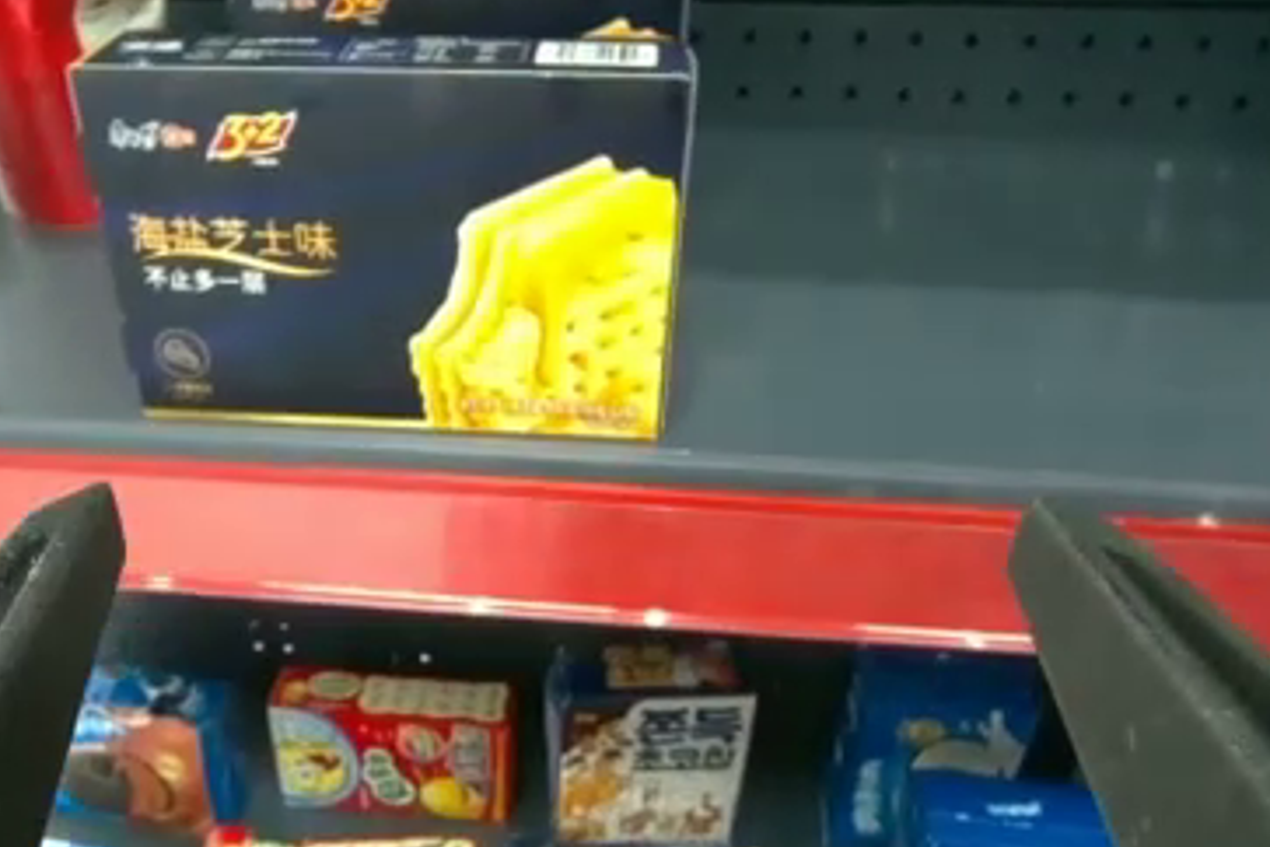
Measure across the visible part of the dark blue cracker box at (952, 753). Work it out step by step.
True span: about 10.4 cm
Edge pixels: (836, 747), (1024, 758)
Span in the image = sqrt((1024 - 836)^2 + (758 - 747)^2) = 188 px
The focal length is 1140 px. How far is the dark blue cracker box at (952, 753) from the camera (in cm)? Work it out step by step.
Depth = focal length * true span / span in the image = 1140 * 10.4 / 188 = 63.1 cm
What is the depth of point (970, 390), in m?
0.357
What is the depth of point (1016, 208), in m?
0.466
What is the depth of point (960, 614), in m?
0.331
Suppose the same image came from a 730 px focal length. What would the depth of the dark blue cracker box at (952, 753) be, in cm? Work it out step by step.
Depth = focal length * true span / span in the image = 730 * 10.4 / 188 = 40.4 cm
